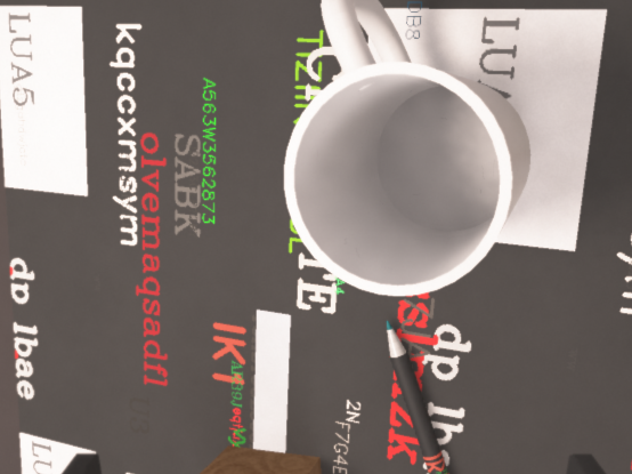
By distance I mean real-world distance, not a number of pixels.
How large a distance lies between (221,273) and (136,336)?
0.209 ft

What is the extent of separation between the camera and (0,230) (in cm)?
53.7

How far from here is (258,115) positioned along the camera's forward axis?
0.981 feet

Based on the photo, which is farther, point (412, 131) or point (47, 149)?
point (47, 149)

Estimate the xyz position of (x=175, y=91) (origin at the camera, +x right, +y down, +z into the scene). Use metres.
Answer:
(-0.066, -0.068, 0.312)

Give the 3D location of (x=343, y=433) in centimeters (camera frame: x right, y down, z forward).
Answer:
(1.3, 9.3, 31.2)

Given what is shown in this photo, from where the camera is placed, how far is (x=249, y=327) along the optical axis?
12.61 inches

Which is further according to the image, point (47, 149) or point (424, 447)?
point (47, 149)

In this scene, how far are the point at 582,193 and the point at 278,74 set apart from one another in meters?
0.14

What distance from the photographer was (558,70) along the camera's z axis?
25.2 centimetres

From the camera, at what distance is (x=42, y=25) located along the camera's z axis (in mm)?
331

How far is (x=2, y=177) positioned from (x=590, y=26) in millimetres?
456

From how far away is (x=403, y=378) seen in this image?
0.29 m

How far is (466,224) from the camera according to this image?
0.887 ft

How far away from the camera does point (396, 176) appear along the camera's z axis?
277 mm

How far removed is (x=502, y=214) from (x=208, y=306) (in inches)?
7.37

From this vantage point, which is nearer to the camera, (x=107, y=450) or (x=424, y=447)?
(x=424, y=447)

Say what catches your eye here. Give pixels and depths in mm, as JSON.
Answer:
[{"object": "pen", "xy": [423, 428], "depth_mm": 289}, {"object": "mug", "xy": [399, 160], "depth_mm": 276}]
